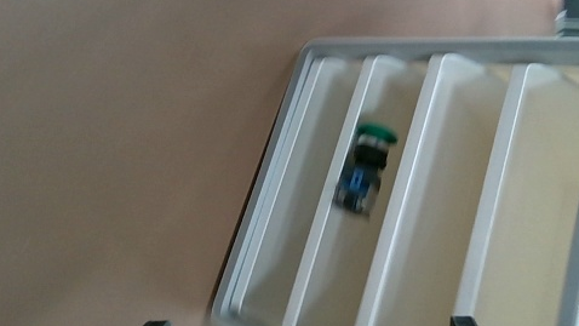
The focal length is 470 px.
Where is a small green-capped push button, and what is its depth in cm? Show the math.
Position in the image: (367, 169)
Endpoints: (349, 211), (380, 125)
Apparent size = √((380 - 349)² + (211 - 125)²) = 91 px
Real size ≈ 8.0 cm
Depth = focal length × real size / apparent size = 470 × 8.0 / 91 = 41.3 cm
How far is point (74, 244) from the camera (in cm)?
31.1
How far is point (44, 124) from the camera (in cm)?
28.7
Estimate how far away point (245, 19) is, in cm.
41.0
